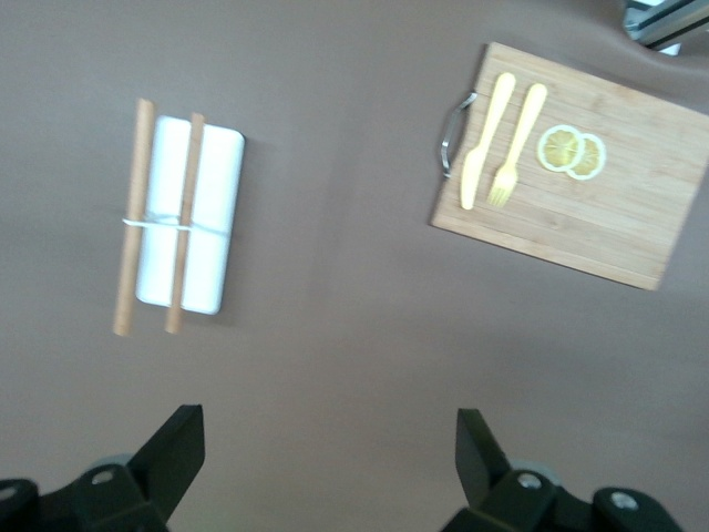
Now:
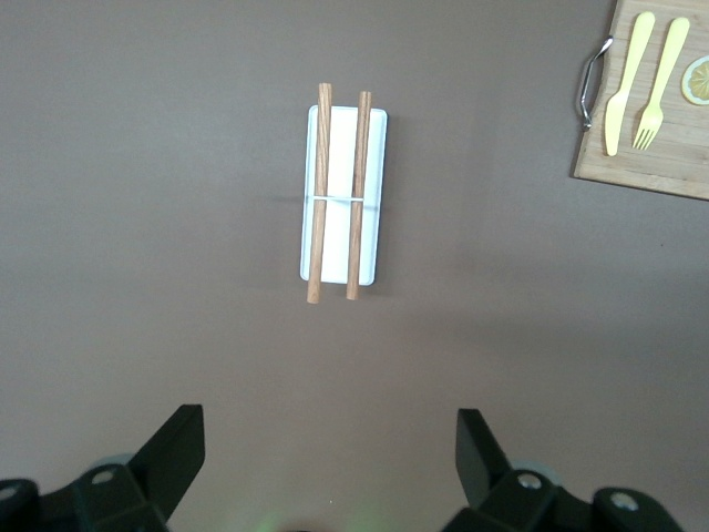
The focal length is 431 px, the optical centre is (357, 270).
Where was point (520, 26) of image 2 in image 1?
[388, 65]
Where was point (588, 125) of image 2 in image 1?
[447, 176]
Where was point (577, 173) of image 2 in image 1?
[434, 222]
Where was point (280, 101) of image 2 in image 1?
[129, 107]
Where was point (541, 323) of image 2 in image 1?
[388, 367]
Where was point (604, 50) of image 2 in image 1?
[468, 103]
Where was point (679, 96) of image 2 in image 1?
[534, 160]
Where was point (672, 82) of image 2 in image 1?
[529, 145]
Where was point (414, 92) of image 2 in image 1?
[275, 118]
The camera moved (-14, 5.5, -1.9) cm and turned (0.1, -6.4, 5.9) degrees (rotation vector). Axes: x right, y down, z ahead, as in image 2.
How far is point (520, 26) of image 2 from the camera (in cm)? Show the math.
Same point in image 1: (388, 65)
Lens distortion: small
Corrected for the turn = (388, 65) rotated by (-0.1, 6.4, -5.9) degrees = (415, 59)
Parallax in x = 415 - 520 = -105 px
Pixels from centre = 415 - 357 = 58 px
Depth = (focal length * move right - pixels from centre * move ahead) / parallax = (431 * (-14) - 58 * (-1.9)) / (-105) = (-6034 - (-110.2)) / (-105) = -5923.8 / (-105) = 56.4 cm
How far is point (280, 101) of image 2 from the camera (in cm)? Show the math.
Same point in image 1: (129, 107)
Lens distortion: small
Corrected for the turn = (129, 107) rotated by (-0.1, 6.4, -5.9) degrees = (173, 137)
Parallax in x = 173 - 280 = -107 px
Pixels from centre = 173 - 357 = -184 px
Depth = (focal length * move right - pixels from centre * move ahead) / parallax = (431 * (-14) - (-184) * (-1.9)) / (-107) = (-6034 - 349.6) / (-107) = -6383.6 / (-107) = 59.7 cm
